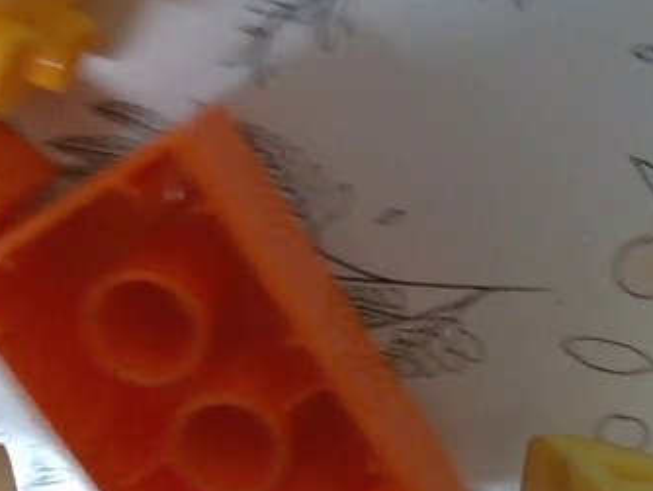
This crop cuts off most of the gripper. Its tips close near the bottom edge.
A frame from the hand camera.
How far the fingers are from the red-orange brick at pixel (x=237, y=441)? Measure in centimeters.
Around 1.0cm to the red-orange brick at pixel (x=237, y=441).
